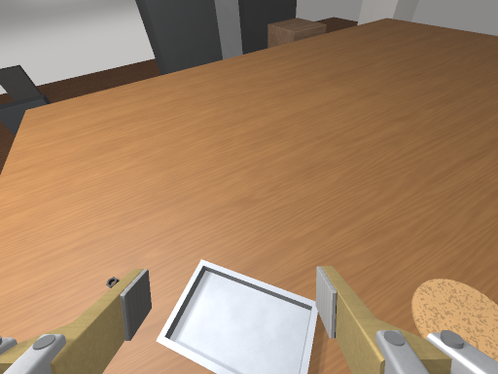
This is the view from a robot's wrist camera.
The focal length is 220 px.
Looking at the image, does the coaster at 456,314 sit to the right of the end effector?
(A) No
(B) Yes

(B) Yes

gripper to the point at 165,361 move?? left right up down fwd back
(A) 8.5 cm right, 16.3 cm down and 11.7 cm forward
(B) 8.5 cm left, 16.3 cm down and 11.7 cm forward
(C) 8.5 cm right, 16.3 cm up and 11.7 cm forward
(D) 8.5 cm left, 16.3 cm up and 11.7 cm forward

(B) 8.5 cm left, 16.3 cm down and 11.7 cm forward

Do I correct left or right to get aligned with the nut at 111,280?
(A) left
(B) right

(A) left

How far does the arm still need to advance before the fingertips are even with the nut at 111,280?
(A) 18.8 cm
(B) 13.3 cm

(A) 18.8 cm

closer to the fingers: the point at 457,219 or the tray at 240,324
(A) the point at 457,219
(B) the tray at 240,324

(B) the tray at 240,324

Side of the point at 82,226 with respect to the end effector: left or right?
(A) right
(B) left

(B) left

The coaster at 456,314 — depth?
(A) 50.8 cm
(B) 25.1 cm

(B) 25.1 cm

